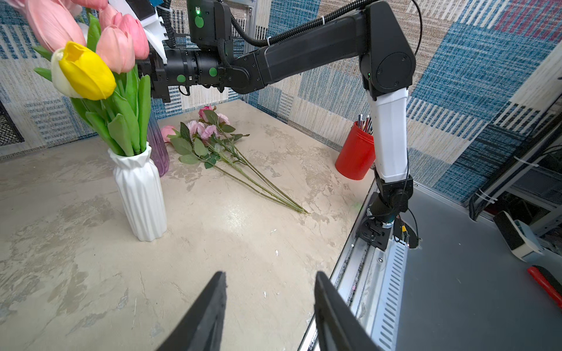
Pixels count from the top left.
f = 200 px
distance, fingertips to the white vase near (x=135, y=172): 280 millimeters
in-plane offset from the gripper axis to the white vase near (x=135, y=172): 198 millimeters to the left and 44 millimeters down
